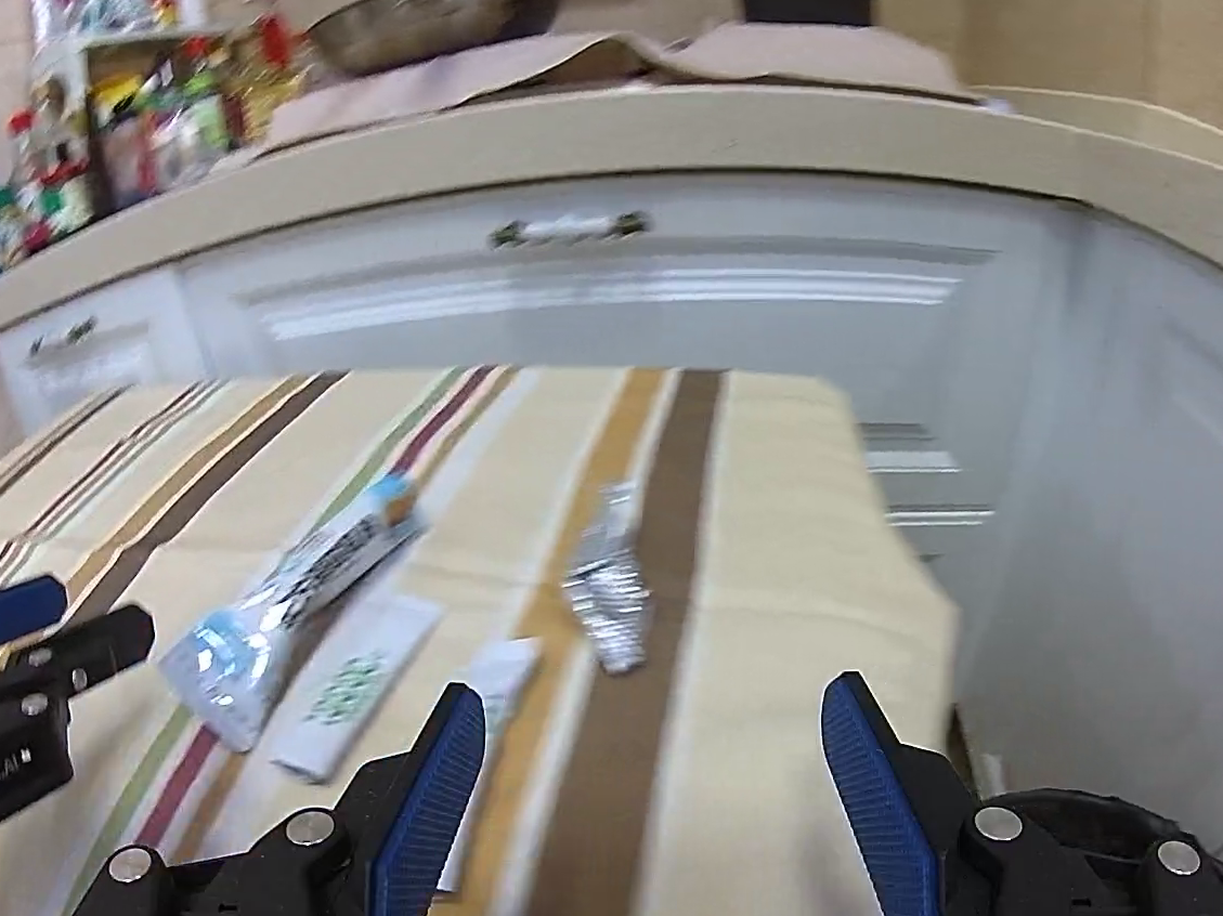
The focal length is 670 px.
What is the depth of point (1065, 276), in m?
0.458
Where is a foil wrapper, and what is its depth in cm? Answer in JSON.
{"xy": [602, 579], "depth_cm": 23.7}
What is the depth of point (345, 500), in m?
0.318
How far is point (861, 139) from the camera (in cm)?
39.7
